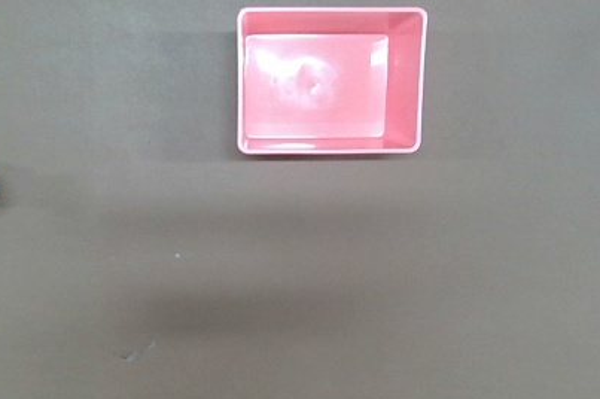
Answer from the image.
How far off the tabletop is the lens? 52.6 centimetres
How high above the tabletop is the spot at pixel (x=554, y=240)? 0.0 centimetres
